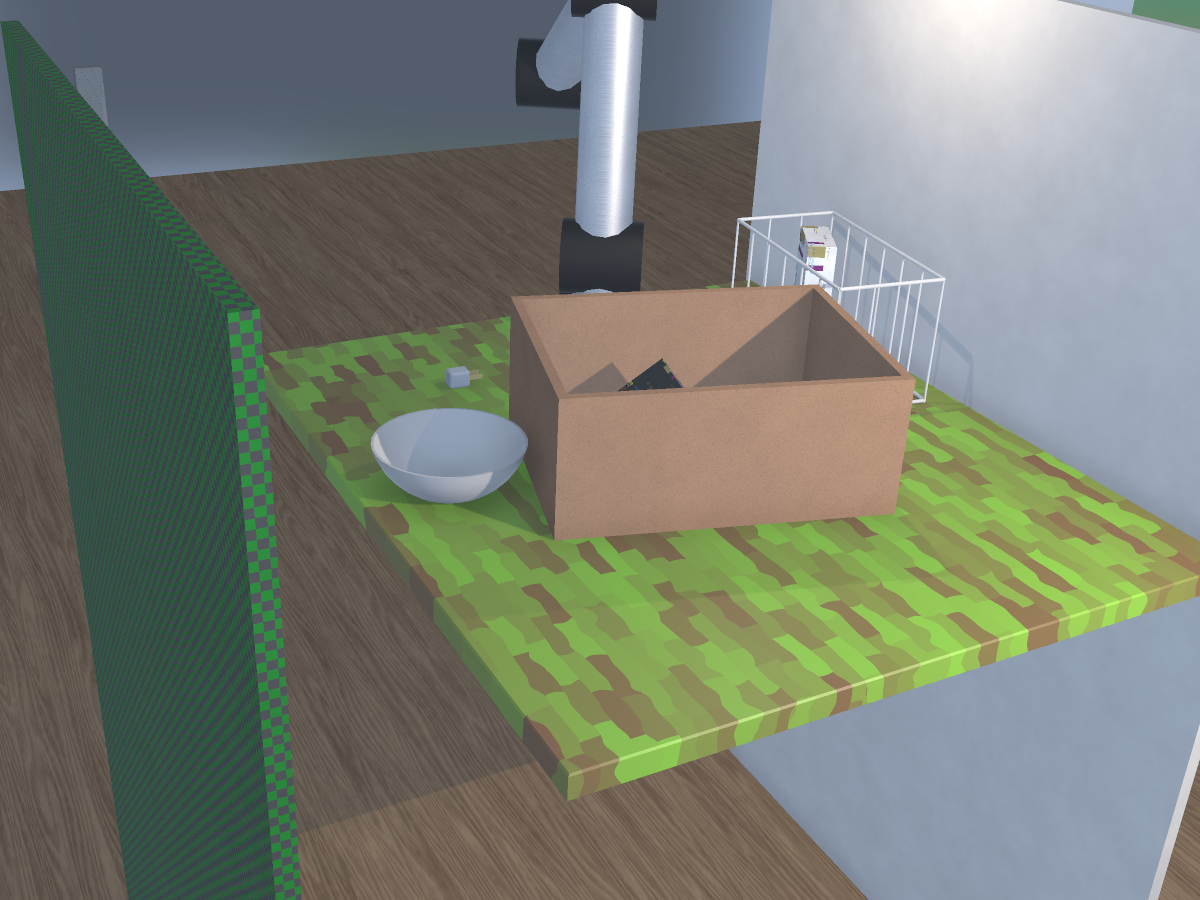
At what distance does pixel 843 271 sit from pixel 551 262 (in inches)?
121.79

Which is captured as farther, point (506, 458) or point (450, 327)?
point (450, 327)

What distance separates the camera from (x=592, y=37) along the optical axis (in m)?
1.94

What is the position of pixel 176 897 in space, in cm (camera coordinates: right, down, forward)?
(-50.0, 52.8, 165.6)

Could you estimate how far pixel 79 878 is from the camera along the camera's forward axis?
2.29 m

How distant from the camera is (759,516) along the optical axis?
1578 mm

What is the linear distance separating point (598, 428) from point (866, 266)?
71.6 centimetres

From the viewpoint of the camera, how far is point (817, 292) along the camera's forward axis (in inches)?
69.96

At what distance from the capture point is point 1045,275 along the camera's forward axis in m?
1.73

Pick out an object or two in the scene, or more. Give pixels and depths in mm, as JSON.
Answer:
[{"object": "bowl", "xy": [449, 453], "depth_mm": 1677}]

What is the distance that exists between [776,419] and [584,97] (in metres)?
0.68

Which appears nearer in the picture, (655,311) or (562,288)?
(655,311)

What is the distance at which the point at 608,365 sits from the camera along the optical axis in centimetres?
177.5

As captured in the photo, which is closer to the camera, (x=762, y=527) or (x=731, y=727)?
(x=731, y=727)

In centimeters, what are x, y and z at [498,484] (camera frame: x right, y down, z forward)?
(-11.4, 3.9, 157.2)

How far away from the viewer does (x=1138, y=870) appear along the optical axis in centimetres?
177.0

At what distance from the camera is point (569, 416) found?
4.814ft

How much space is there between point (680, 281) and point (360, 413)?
10.694 ft
